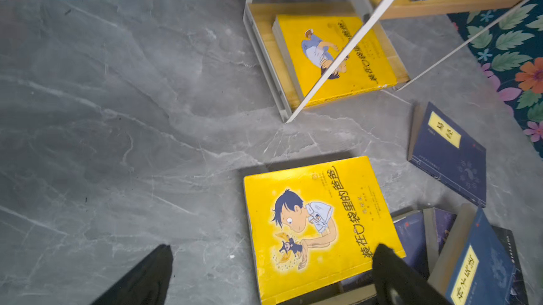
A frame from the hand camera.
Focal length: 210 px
After rotating the image 180 degrees, would the yellow book at column 320, row 218 be shown higher than the navy book at column 471, row 277?
no

After mirroring the image top-to-bottom, on which side of the gripper, left or right, would the navy book at column 471, row 277 sit?
right

Using clock directions with 12 straight ahead, is the navy book at column 471, row 277 nearer 3 o'clock or 9 o'clock for someone behind the camera facing the same way?
3 o'clock

From the wrist camera's view, which side of the yellow book at column 320, row 218 faces away from the gripper: left or right?
right

